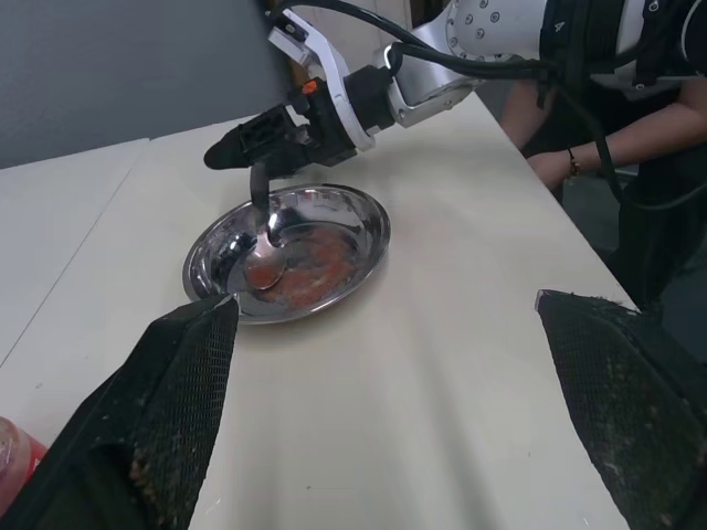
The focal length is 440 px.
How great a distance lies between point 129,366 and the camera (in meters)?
0.066

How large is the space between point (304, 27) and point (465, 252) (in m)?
0.194

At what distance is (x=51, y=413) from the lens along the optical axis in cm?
25.3

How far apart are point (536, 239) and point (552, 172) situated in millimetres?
548

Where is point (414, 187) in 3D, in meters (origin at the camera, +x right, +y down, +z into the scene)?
(0.050, -0.066, 0.353)

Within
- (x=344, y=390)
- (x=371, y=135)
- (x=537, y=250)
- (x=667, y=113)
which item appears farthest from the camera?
(x=667, y=113)

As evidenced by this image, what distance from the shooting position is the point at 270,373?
0.795ft

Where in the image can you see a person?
[597, 122]

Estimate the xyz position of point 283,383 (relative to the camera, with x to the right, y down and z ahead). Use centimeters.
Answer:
(-3.8, 6.3, 23.5)

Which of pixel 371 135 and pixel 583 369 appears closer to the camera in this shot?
pixel 583 369

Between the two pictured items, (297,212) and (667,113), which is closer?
(297,212)

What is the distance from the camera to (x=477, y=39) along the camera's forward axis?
0.275 m

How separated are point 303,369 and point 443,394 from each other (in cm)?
7.7

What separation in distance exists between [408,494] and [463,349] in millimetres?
79

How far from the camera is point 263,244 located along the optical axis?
323mm

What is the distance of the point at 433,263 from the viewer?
0.284m

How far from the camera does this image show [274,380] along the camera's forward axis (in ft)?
0.782

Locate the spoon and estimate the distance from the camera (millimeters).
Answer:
(265, 265), 308 millimeters

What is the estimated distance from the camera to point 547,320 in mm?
99
